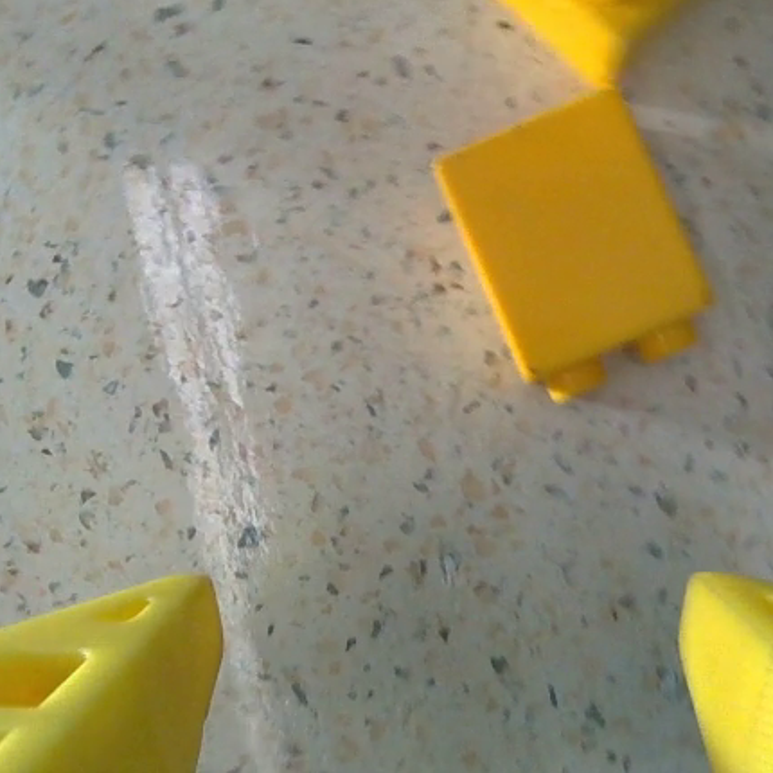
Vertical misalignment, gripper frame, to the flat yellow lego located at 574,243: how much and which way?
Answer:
Up: 4cm.
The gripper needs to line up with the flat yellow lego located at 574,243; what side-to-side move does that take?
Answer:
Right: 2cm.
